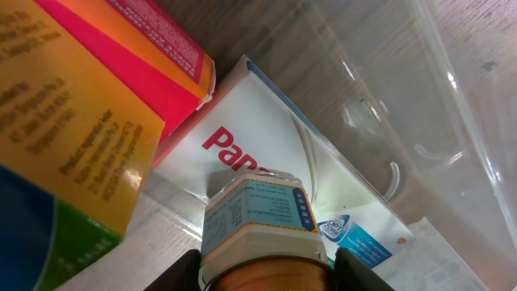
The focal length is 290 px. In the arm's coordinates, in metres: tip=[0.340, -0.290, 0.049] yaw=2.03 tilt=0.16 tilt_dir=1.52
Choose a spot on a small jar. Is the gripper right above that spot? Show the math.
Small jar: pixel (263, 219)
Where the gripper would land: (252, 168)
Offset right in the picture ≈ -0.001 m
Offset up in the picture ≈ 0.017 m, ignoring height (the point only appears below the landing spot because of the viewpoint)
Picture right, in the arm's axes = (cos(yaw), sin(yaw)) = (cos(2.03), sin(2.03)) = (-0.443, 0.896)
Picture up, in the arm's axes = (-sin(yaw), cos(yaw)) = (-0.896, -0.443)
Move = offset right × picture right + offset up × picture up = -0.001 × (-0.443, 0.896) + 0.017 × (-0.896, -0.443) = (-0.015, -0.008) m
Goal = tip + move = (0.340, -0.290) + (-0.015, -0.008) = (0.325, -0.298) m
Distance to move = √((-0.015)² + (-0.008)²) = 0.017 m
Lined up (within 0.02 m)? 0.017 < 0.02, so yes
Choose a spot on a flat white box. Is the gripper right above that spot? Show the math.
Flat white box: pixel (279, 134)
Where the gripper would land: (252, 168)
Offset right in the picture ≈ 0.008 m
Offset up in the picture ≈ 0.032 m
Picture right, in the arm's axes = (cos(yaw), sin(yaw)) = (cos(2.03), sin(2.03)) = (-0.443, 0.896)
Picture up, in the arm's axes = (-sin(yaw), cos(yaw)) = (-0.896, -0.443)
Move = offset right × picture right + offset up × picture up = 0.008 × (-0.443, 0.896) + 0.032 × (-0.896, -0.443) = (-0.032, -0.007) m
Goal = tip + move = (0.340, -0.290) + (-0.032, -0.007) = (0.308, -0.297) m
Distance to move = √((-0.032)² + (-0.007)²) = 0.033 m
Lined up (within 0.02 m)? 0.033 ≥ 0.02, so no
